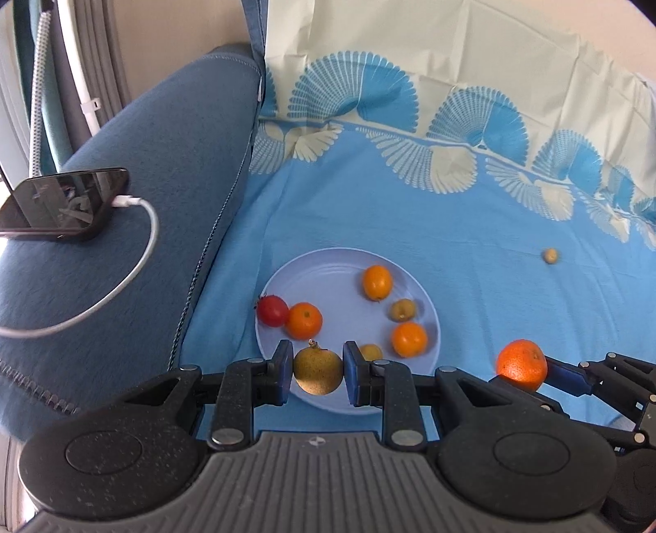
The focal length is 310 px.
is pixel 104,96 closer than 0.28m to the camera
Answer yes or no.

No

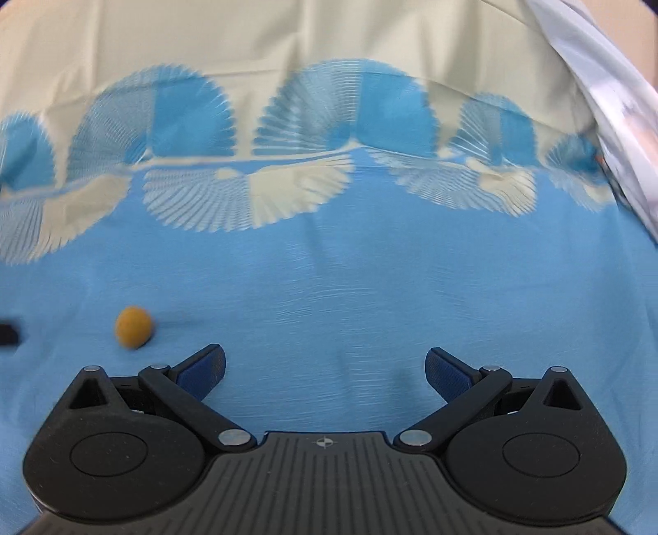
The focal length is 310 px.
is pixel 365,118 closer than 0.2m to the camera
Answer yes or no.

No

